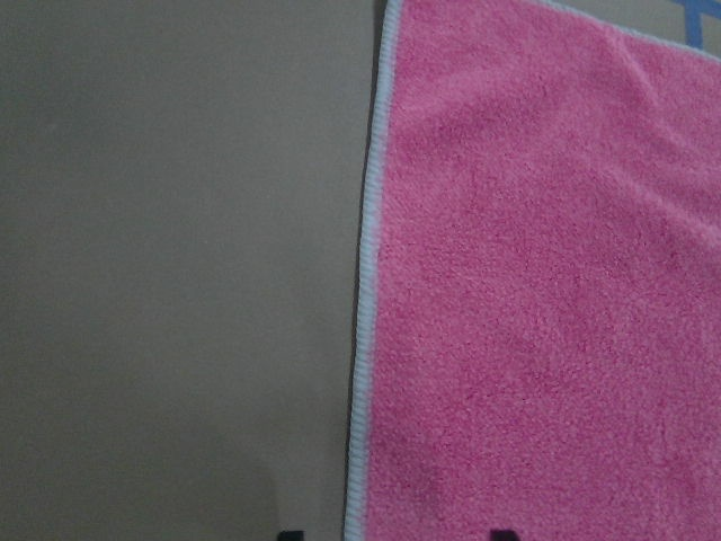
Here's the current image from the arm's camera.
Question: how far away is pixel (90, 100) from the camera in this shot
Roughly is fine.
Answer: It's about 17 cm away.

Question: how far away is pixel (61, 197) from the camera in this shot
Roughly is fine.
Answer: It's about 16 cm away.

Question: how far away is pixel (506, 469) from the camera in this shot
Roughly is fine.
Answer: It's about 18 cm away.

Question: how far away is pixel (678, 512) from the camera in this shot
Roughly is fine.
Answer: It's about 19 cm away.

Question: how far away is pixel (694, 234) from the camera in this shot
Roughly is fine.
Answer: It's about 22 cm away.

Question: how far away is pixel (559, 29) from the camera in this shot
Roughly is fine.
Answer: It's about 23 cm away.

